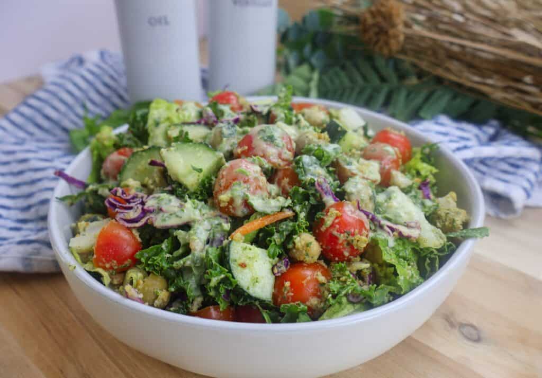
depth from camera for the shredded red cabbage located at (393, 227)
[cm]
about 38.0 cm
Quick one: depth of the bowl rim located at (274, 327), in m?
about 0.323 m
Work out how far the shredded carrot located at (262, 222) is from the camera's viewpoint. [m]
about 0.364 m
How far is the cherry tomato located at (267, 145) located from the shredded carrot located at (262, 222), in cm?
about 4.6 cm
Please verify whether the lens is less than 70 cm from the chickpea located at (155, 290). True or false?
true
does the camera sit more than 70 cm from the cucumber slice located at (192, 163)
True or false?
false
